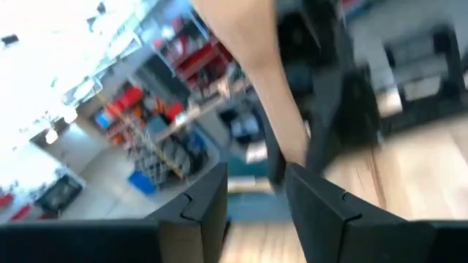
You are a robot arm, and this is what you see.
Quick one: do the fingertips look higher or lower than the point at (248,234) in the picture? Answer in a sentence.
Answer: In the picture, the fingertips appear higher than the point at (248,234).
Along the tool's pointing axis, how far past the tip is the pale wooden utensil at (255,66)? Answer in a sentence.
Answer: The approach-axis offset between the TCP and the pale wooden utensil at (255,66) is 4.2 cm.
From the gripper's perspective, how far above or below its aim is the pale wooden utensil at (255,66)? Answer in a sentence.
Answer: In the gripper frame, the vertical correction needed to align with the pale wooden utensil at (255,66) is 4.6 cm up.
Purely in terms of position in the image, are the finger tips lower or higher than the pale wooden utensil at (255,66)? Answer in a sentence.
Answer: In the image, the finger tips appear lower than the pale wooden utensil at (255,66).
